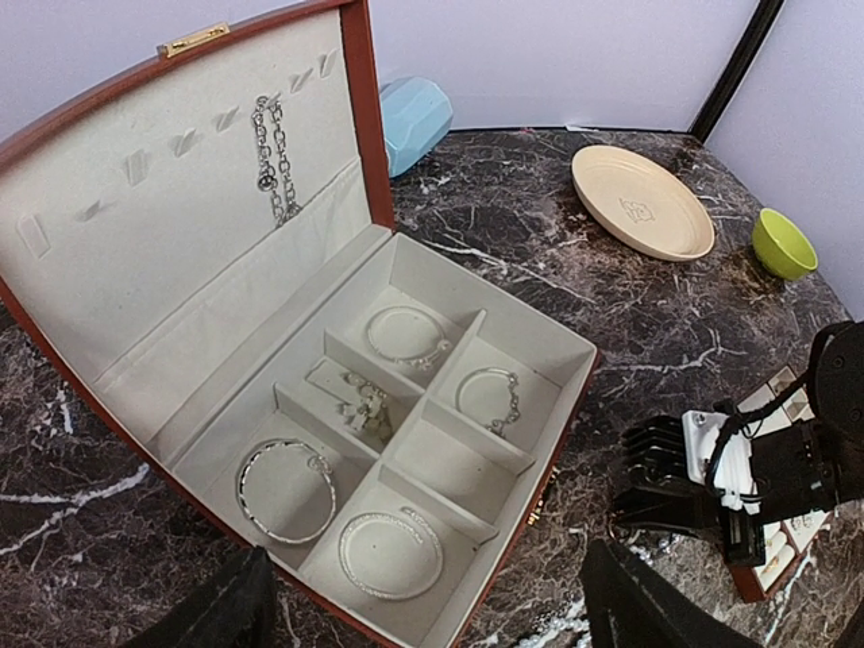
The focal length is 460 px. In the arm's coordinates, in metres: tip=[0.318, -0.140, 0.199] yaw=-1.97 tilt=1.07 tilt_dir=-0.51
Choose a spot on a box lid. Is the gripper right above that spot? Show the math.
Box lid: pixel (149, 257)
Going straight down, the gripper lands at: (369, 603)
Gap right in the picture ≈ -0.119 m
Gap up in the picture ≈ 0.126 m
Picture right, in the arm's axes = (cos(yaw), sin(yaw)) = (cos(-1.97), sin(-1.97)) = (-0.389, -0.921)
Picture up, in the arm's axes = (-sin(yaw), cos(yaw)) = (0.921, -0.389)
Move = gap right * picture right + gap up * picture up = -0.119 * (-0.389, -0.921) + 0.126 * (0.921, -0.389) = (0.162, 0.061) m
Goal = tip + move = (0.318, -0.140) + (0.162, 0.061) = (0.480, -0.079) m
Distance to move = sqrt(0.162^2 + 0.061^2) = 0.173 m
Lined up (within 0.02 m)? 0.173 >= 0.02, so no
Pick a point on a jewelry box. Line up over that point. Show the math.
Jewelry box: pixel (355, 404)
Going straight down, the gripper lands at: (369, 603)
Gap right in the picture ≈ -0.014 m
Gap up in the picture ≈ 0.129 m
Picture right, in the arm's axes = (cos(yaw), sin(yaw)) = (cos(-1.97), sin(-1.97)) = (-0.389, -0.921)
Picture up, in the arm's axes = (-sin(yaw), cos(yaw)) = (0.921, -0.389)
Move = gap right * picture right + gap up * picture up = -0.014 * (-0.389, -0.921) + 0.129 * (0.921, -0.389) = (0.124, -0.037) m
Goal = tip + move = (0.318, -0.140) + (0.124, -0.037) = (0.442, -0.177) m
Distance to move = sqrt(0.124^2 + (-0.037)^2) = 0.129 m
Lined up to begin with (within 0.02 m)? 0.129 >= 0.02, so no
